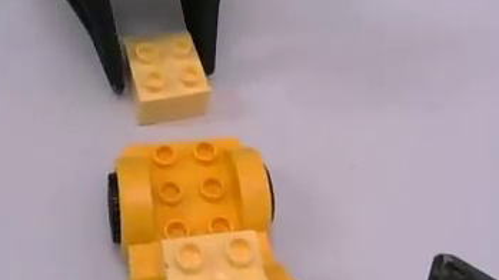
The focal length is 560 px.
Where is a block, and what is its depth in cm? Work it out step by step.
Location: (172, 89)
Opposite edges: (162, 36), (175, 119)
Size in pixels = sqrt((175 - 162)**2 + (119 - 36)**2) = 84 px
Actual size ~ 3.9 cm
Depth = focal length * actual size / size in pixels = 560 * 3.9 / 84 = 26.0 cm
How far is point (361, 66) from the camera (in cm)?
28.7
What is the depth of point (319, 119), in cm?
26.4
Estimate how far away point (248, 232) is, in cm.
18.4
